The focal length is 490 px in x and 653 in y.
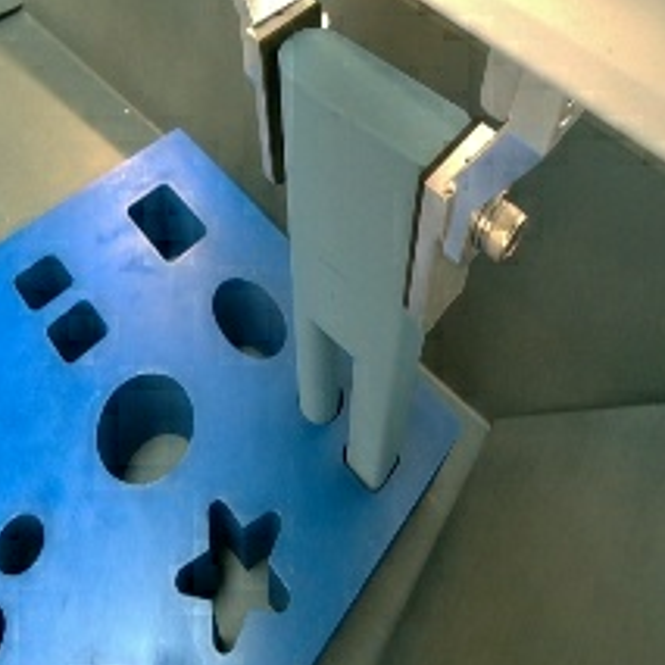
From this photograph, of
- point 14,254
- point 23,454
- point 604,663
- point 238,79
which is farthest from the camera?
point 238,79

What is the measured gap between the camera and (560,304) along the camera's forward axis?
258 mm

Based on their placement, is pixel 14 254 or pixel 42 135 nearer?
pixel 14 254

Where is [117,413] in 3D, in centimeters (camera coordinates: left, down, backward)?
(10.7, 3.0, -24.3)

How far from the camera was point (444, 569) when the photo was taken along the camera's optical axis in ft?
0.84

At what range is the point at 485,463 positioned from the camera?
28.9 centimetres

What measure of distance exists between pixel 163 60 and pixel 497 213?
328 millimetres

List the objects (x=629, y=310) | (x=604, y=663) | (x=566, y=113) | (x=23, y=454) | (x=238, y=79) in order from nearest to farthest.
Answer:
(x=566, y=113) → (x=604, y=663) → (x=23, y=454) → (x=629, y=310) → (x=238, y=79)

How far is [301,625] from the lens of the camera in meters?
0.20

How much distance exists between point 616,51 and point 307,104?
7.5 cm

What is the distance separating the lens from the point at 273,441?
234 millimetres

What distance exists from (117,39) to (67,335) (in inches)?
8.51

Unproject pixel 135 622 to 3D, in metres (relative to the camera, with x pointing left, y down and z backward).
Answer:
(0.078, 0.086, -0.194)

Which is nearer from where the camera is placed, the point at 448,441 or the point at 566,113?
the point at 566,113

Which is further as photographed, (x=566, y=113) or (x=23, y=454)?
(x=23, y=454)

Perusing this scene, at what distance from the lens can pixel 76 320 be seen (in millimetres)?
257

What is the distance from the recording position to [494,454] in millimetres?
290

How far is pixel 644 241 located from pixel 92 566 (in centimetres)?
26.6

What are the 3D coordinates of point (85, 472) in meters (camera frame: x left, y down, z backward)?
(0.109, 0.047, -0.217)

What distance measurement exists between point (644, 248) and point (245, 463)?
0.20 meters

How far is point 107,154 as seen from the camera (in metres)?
0.37

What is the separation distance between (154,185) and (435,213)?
0.23m

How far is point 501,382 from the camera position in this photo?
296mm
